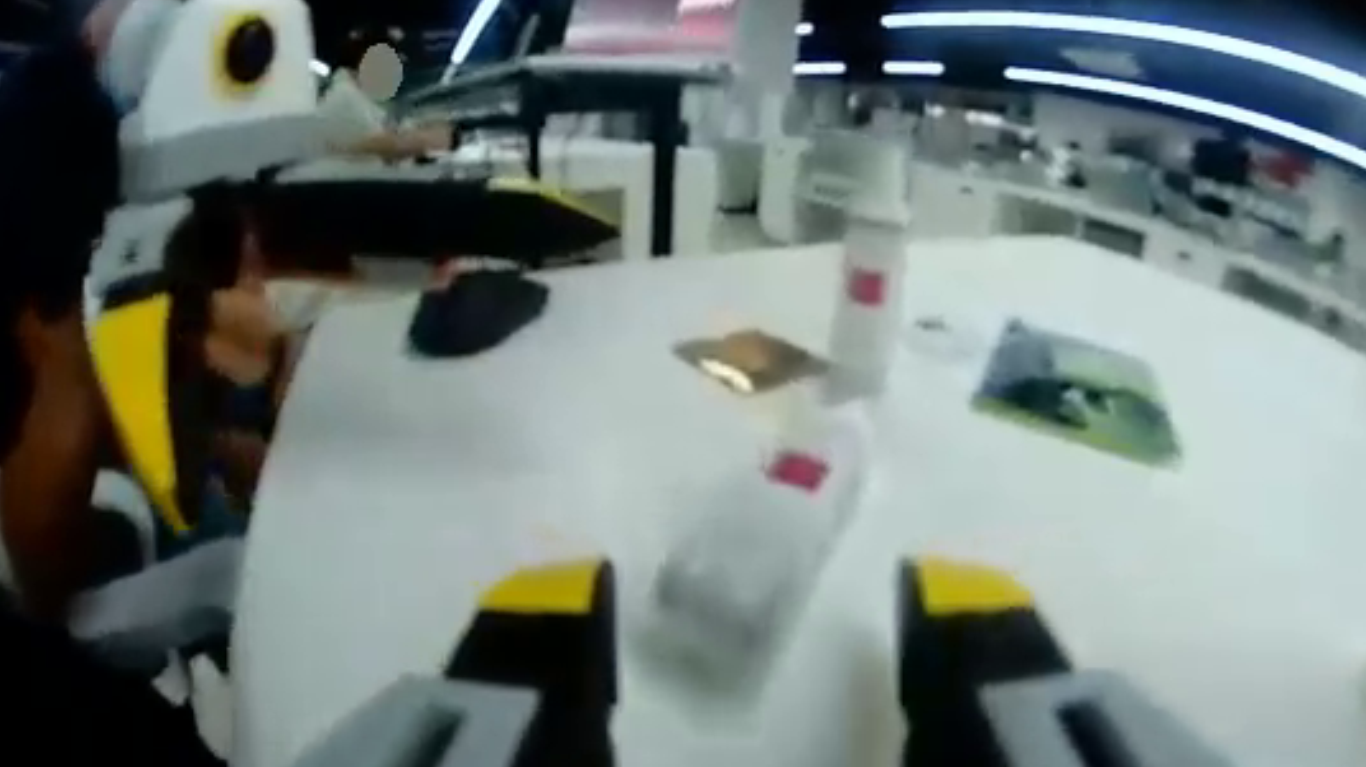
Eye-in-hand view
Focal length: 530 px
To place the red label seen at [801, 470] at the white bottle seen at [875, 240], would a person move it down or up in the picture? up
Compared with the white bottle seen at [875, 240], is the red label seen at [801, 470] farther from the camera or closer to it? closer
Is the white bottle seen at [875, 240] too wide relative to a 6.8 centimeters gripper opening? No.
